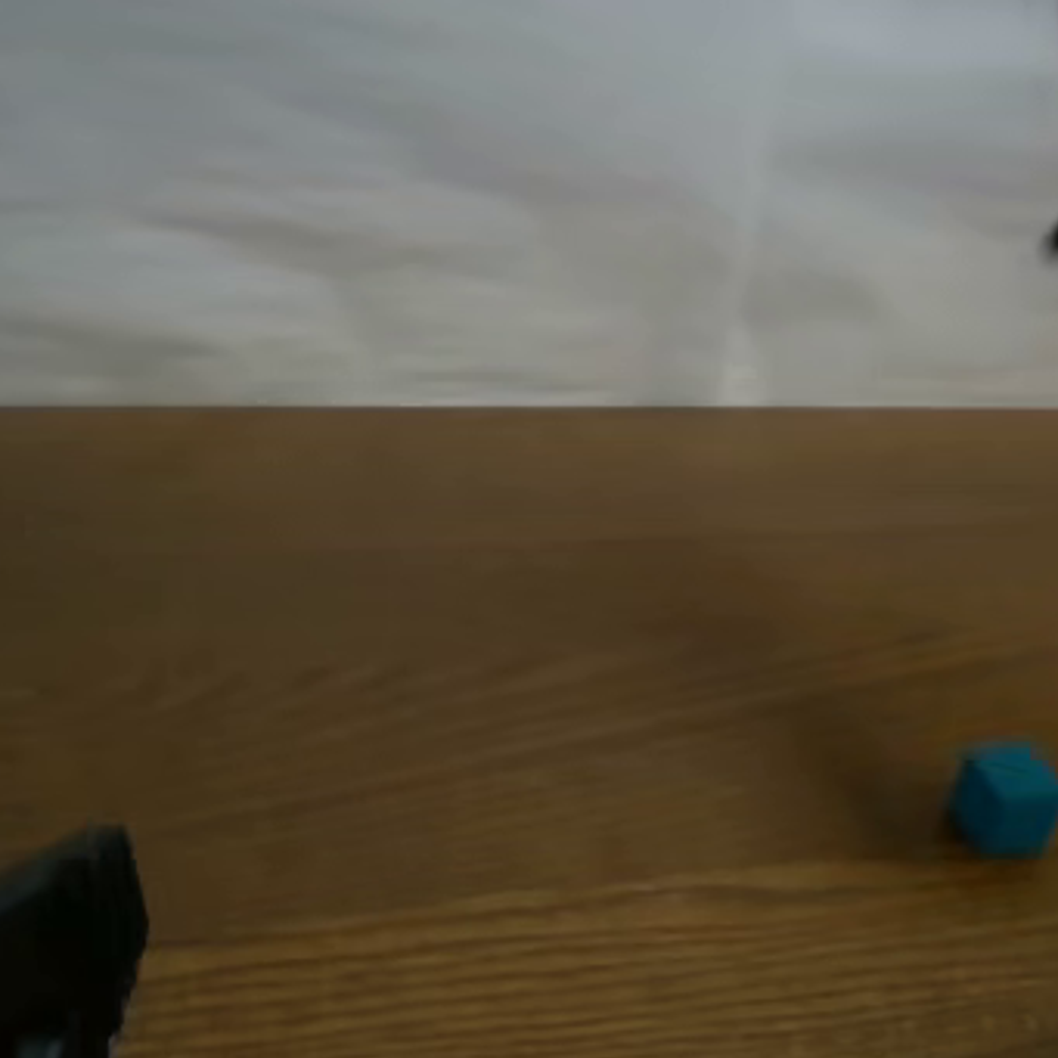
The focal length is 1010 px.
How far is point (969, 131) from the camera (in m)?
0.623
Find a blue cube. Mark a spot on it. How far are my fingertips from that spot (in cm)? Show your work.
Where the fingertips would meet: pixel (613, 898), depth ≈ 9.6 cm
Blue cube: pixel (1009, 798), depth ≈ 34.1 cm
Forward = object depth - fingertip depth = 34.1 - 9.6 = 24.5 cm
Right of the fingertips ≈ 13.6 cm
Down from the fingertips ≈ 5.7 cm
Distance = √(forward² + right² + down²) = √(24.5² + 13.6² + 5.7²) = 28.6 cm
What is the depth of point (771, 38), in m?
0.571
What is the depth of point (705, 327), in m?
0.651
